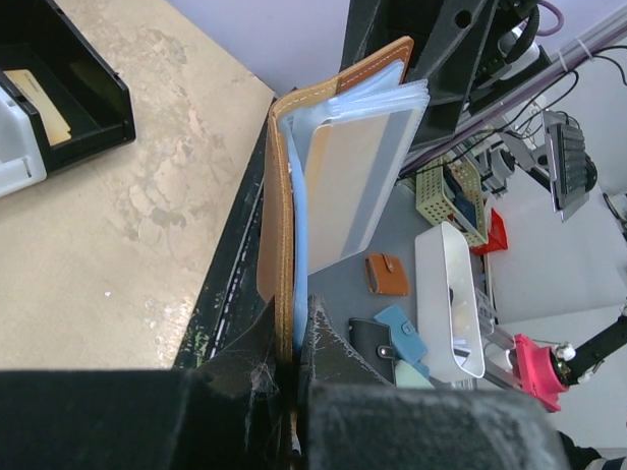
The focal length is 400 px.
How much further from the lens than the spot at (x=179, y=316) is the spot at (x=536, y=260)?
The spot at (x=536, y=260) is farther from the camera than the spot at (x=179, y=316) by 2.36 m.
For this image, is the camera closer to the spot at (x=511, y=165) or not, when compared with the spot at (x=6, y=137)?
No
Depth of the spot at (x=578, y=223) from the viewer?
The spot at (x=578, y=223) lies at roughly 2.71 m from the camera.
